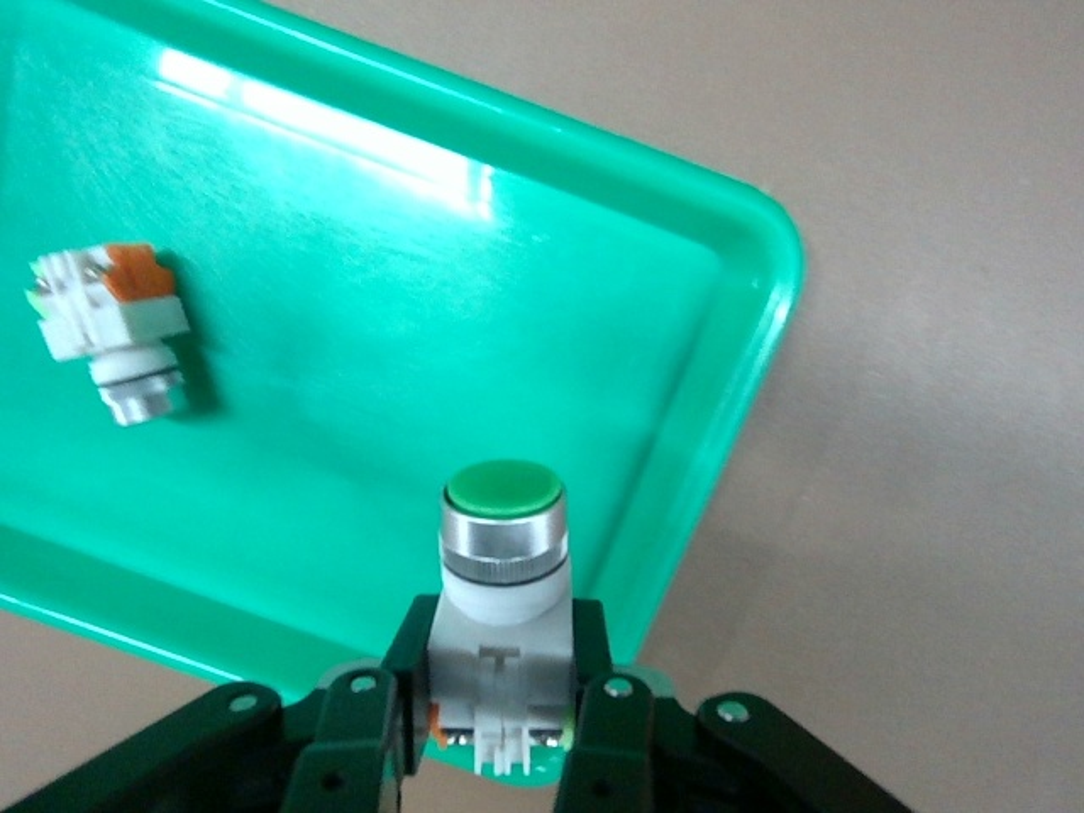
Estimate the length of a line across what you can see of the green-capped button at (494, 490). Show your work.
True size ≈ 2.4 cm
Endpoints: (447, 490), (561, 490)
Apparent size = 561 − 447 = 114 px
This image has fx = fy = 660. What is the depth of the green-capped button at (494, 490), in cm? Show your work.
Depth = focal length × true size ÷ apparent size = 660 × 2.4 ÷ 114 = 13.9 cm
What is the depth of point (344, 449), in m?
0.268
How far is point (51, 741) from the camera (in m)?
0.311
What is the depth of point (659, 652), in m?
0.286
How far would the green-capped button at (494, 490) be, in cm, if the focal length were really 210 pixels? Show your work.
Depth = focal length × true size ÷ apparent size = 210 × 2.4 ÷ 114 = 4.4 cm
